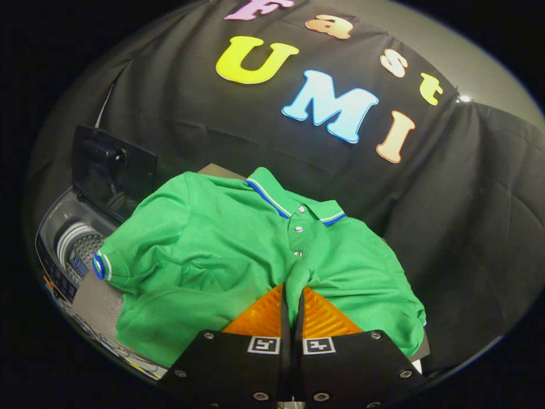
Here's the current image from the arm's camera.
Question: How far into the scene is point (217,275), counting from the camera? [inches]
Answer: around 5.9 in

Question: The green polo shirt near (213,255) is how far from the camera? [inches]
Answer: around 6.5 in

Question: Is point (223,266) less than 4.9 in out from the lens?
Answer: nope

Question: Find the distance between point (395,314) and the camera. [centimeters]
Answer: around 12.4 cm

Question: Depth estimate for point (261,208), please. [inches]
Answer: around 9.8 in

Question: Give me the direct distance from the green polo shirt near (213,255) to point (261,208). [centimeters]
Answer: around 10.7 cm

